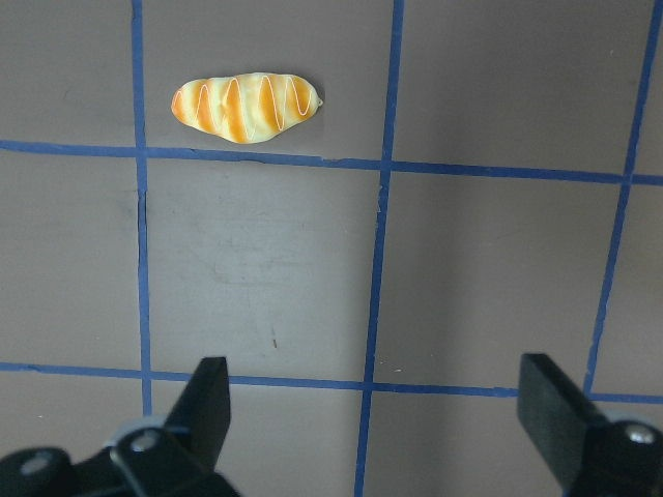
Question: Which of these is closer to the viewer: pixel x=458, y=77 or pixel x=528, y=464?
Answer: Pixel x=458, y=77.

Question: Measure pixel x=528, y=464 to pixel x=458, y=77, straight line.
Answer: 438mm.

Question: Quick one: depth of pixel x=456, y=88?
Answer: 464mm.

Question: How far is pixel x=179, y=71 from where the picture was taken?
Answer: 459mm.

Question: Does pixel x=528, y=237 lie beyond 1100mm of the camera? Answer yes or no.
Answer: No.

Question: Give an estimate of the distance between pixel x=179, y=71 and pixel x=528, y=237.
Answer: 382mm.

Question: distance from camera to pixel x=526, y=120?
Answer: 471mm.

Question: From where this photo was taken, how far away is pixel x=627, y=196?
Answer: 487mm.

